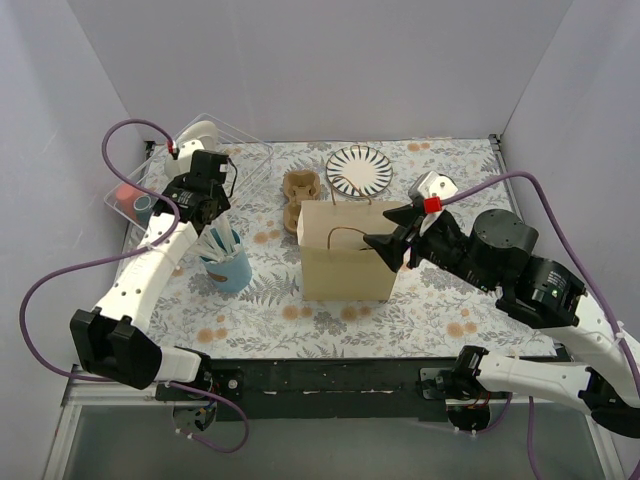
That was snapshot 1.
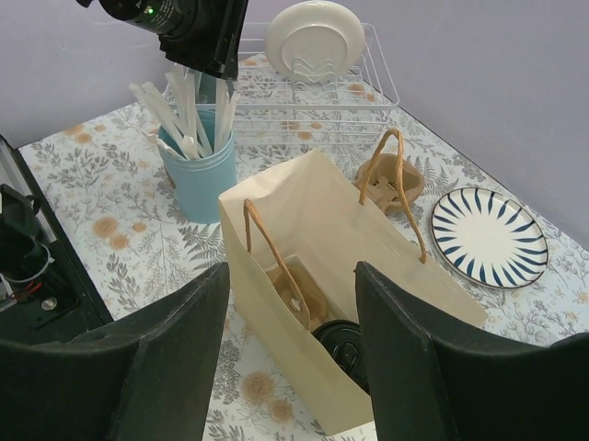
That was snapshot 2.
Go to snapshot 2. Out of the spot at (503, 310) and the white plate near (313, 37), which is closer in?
the spot at (503, 310)
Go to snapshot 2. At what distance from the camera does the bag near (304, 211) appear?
42.6 cm
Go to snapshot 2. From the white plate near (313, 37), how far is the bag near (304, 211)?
43.8 cm
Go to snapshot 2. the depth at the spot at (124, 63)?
73.2 cm
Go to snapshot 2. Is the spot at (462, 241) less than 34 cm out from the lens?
nope
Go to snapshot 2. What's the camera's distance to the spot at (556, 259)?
62.6 cm
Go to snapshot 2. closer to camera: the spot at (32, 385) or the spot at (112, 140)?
the spot at (32, 385)
